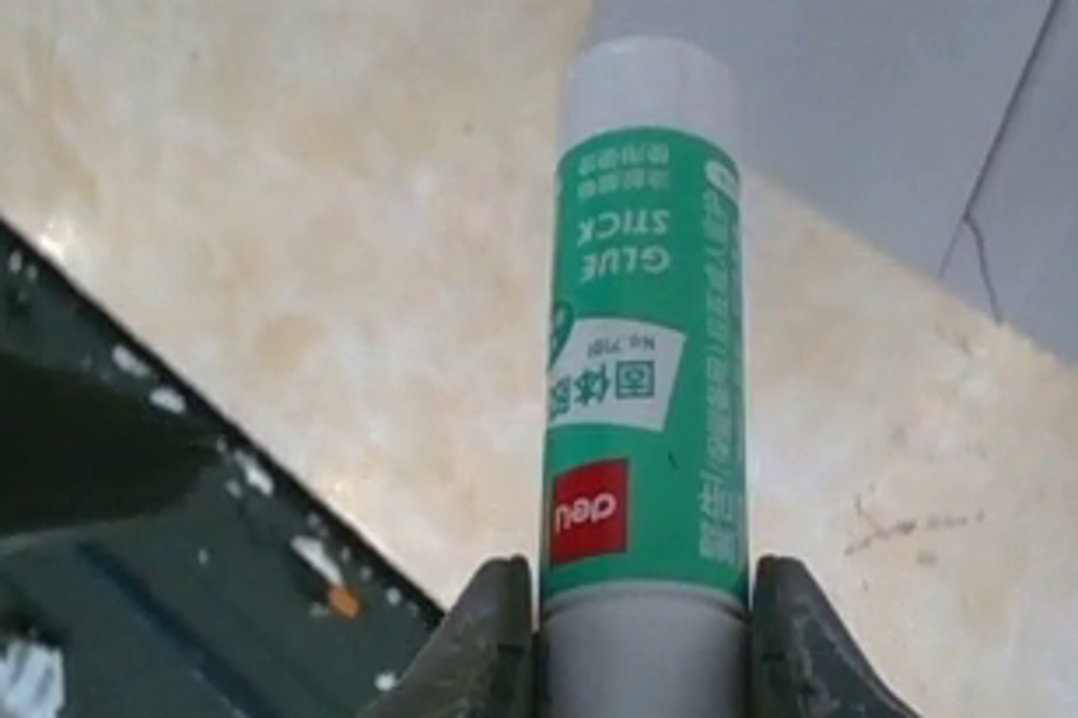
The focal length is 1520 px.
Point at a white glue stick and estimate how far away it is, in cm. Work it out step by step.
Location: (649, 359)
Opposite edges: (547, 458), (743, 458)
Size in the image = 743 - 547 = 196 px
Real size ≈ 1.8 cm
Depth = focal length · real size / size in the image = 1520 · 1.8 / 196 = 14.0 cm
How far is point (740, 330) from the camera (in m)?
0.149
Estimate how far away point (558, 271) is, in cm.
15.0
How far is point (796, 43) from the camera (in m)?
0.310
